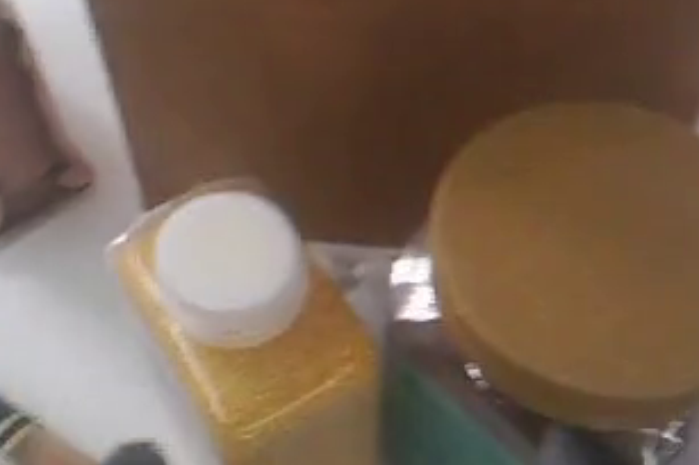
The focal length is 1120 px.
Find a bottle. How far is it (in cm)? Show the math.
Position in the image: (258, 331)
Edge pixels: (192, 399), (358, 319)
Size in pixels = √((358 - 192)² + (399 - 319)²) = 184 px
Physical size ≈ 5.2 cm
Distance from the camera = focal length · physical size / size in pixels = 1120 · 5.2 / 184 = 31.7 cm
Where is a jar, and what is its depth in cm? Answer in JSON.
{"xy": [593, 279], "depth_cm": 29.2}
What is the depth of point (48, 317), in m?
0.468
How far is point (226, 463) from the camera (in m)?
0.318
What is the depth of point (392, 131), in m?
0.425
